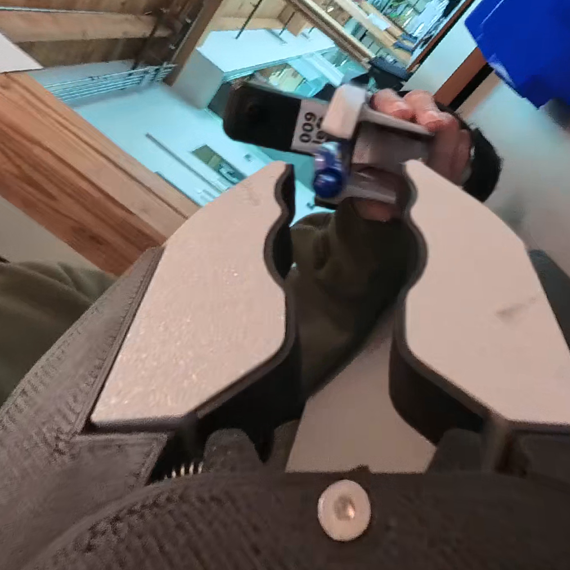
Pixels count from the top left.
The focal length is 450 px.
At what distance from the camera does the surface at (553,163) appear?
11.4 inches
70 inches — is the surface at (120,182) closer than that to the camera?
Yes
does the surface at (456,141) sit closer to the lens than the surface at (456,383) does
No
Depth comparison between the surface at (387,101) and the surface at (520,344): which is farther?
The surface at (387,101)
